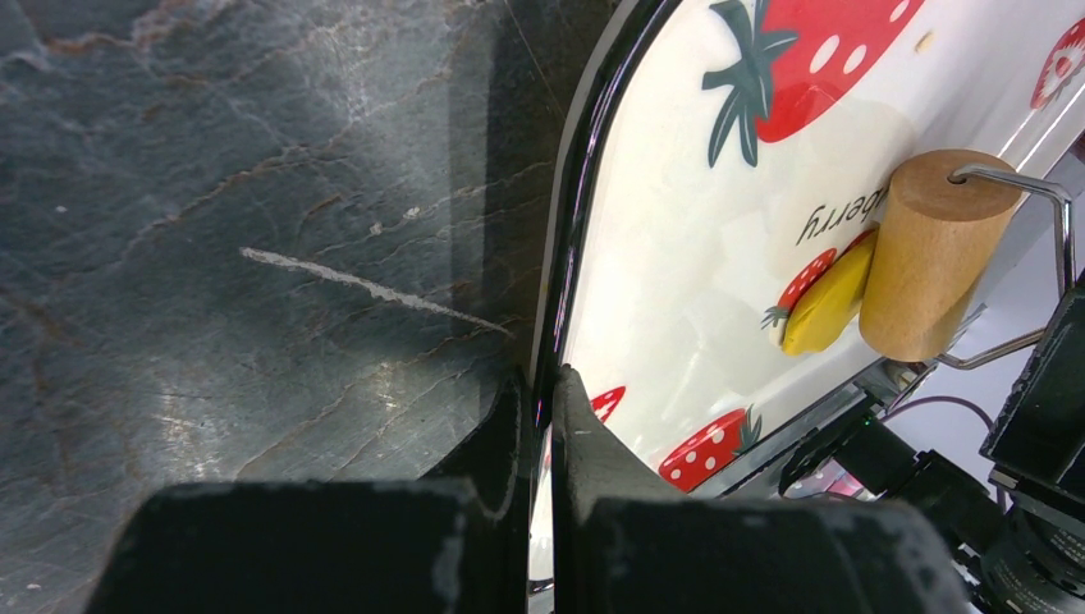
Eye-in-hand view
Q: distance between the wooden roller at (947, 218) and the yellow dough at (827, 307)? Report lengths in metres. No need to be exact.
about 0.07 m

Does the wooden roller surpass 0.062 m in width?
no

Along the viewing direction, how far away is the wooden roller? Report lengths in metres. No need to be exact.
about 0.19 m

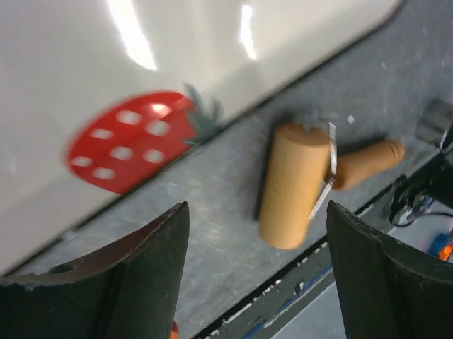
Along the viewing direction, how far away is the tan wooden roller at (300, 155)? Report lengths in metres. No need to be exact.
about 0.20 m

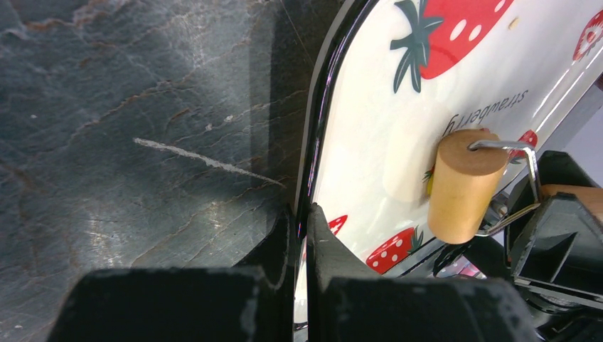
Along the viewing direction, how far away is the wooden roller at (468, 172)? Report lengths in metres. No need to be exact.
about 0.19 m

